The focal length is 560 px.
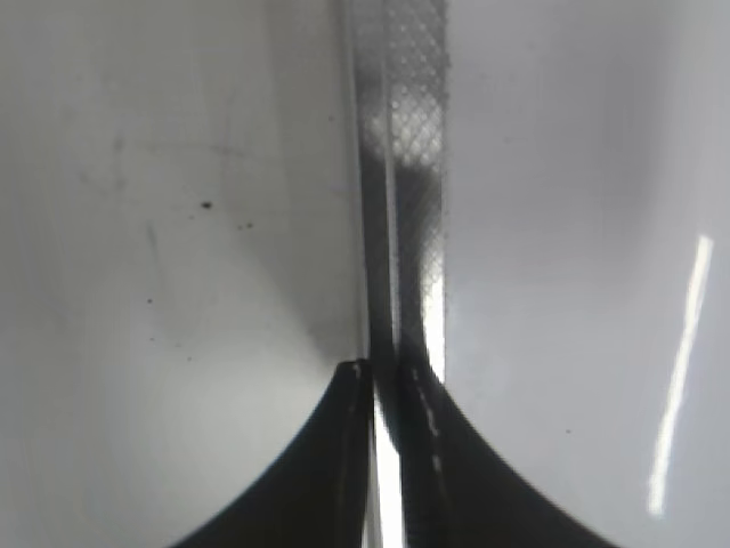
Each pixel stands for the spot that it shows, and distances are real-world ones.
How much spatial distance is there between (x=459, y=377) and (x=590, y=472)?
48 millimetres

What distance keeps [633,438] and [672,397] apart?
0.046 feet

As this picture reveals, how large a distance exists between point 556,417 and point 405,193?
0.070 metres

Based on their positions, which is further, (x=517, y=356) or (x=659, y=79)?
(x=517, y=356)

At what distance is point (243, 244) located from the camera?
0.112 m

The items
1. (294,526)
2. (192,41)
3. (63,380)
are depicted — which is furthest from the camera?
(63,380)

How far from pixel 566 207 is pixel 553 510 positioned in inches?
2.52

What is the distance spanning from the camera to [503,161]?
10.8 cm

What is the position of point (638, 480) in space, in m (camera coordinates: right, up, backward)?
(0.071, -0.059, -0.148)

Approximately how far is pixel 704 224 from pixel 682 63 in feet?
0.114

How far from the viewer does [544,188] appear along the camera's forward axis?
112mm

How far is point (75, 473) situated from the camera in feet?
0.424

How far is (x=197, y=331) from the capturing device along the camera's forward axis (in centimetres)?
11.9

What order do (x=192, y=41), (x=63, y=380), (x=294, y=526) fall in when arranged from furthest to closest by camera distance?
(x=63, y=380)
(x=192, y=41)
(x=294, y=526)

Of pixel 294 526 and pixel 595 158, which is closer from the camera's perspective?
pixel 294 526

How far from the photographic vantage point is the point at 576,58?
0.102 metres

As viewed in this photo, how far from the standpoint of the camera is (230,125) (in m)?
0.103

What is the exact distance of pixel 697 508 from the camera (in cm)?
15.5

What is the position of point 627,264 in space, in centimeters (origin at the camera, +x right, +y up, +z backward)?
(5.7, -0.2, -12.2)

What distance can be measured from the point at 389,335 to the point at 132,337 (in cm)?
5.4

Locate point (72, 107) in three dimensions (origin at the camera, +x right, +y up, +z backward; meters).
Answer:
(-0.052, 0.026, -0.100)

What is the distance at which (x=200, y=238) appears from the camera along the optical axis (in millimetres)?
111

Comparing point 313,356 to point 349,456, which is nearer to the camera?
point 349,456
